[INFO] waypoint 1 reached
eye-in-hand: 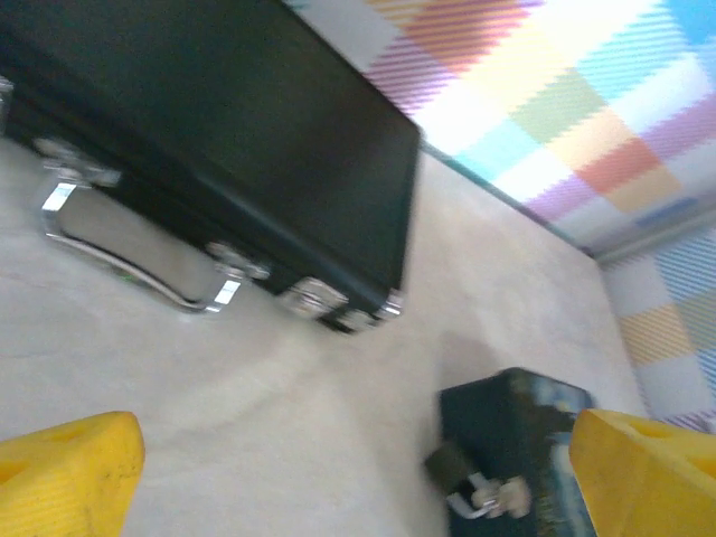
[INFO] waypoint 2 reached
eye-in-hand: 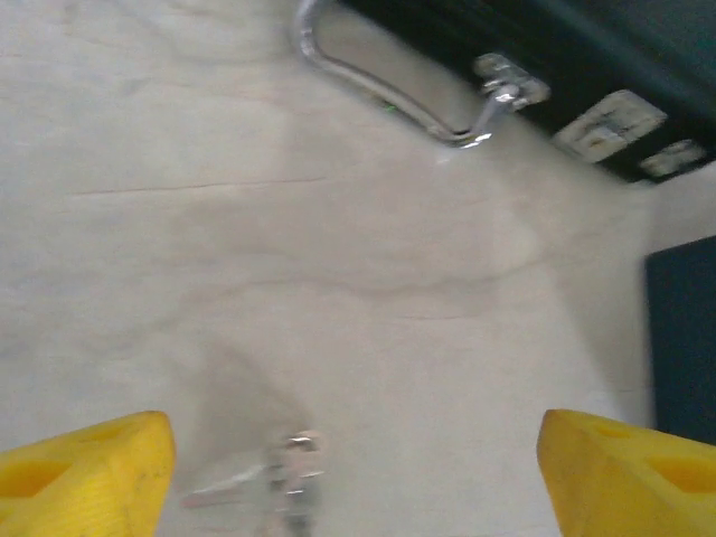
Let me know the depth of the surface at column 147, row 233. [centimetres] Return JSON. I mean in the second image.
{"value_cm": 17.4}
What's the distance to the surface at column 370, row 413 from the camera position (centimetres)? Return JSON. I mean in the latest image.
{"value_cm": 17.9}
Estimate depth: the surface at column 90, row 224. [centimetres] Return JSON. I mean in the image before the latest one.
{"value_cm": 23.8}
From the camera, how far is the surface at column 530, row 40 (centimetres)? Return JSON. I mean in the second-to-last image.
{"value_cm": 43.7}
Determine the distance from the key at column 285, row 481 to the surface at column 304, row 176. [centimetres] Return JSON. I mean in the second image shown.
{"value_cm": 12.6}
